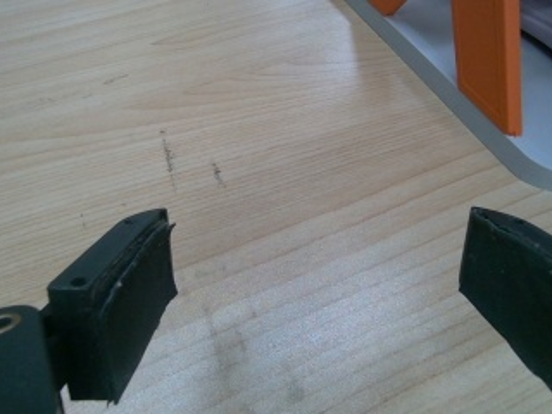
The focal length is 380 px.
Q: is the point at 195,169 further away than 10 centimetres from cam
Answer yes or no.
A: Yes.
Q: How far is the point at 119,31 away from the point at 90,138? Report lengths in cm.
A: I get 9.6 centimetres.
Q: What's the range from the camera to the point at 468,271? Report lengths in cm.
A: That's 9.4 centimetres.
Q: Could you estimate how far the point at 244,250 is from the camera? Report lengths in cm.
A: 15.8 centimetres.
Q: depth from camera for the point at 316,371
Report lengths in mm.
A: The camera is 132 millimetres from the point at 316,371.
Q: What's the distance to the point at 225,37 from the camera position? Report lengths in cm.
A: It's about 24.0 centimetres away.
